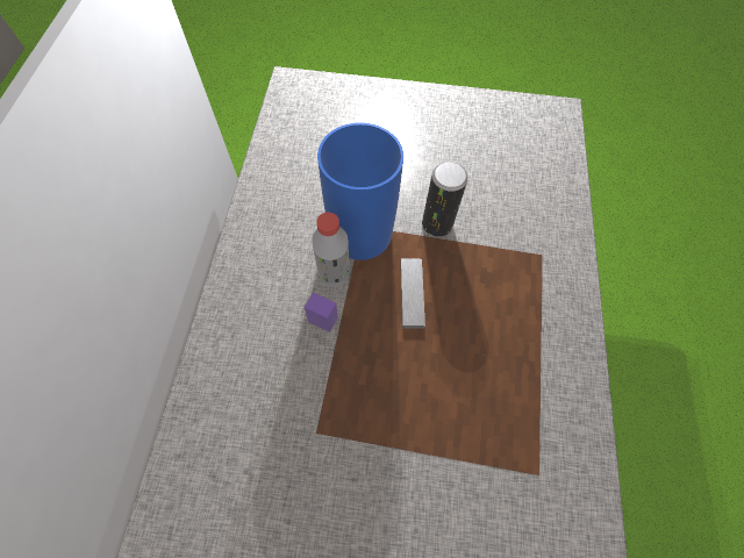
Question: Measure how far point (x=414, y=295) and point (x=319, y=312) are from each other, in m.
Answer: approximately 0.16 m

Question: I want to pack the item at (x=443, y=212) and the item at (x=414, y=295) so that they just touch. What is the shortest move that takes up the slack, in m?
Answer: approximately 0.05 m

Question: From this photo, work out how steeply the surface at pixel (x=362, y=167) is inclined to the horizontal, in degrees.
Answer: approximately 89°

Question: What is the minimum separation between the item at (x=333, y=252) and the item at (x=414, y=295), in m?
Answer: approximately 0.08 m

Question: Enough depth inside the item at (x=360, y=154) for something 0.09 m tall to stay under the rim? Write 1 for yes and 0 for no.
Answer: 1

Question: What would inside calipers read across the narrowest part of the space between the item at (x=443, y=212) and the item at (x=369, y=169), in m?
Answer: approximately 0.05 m

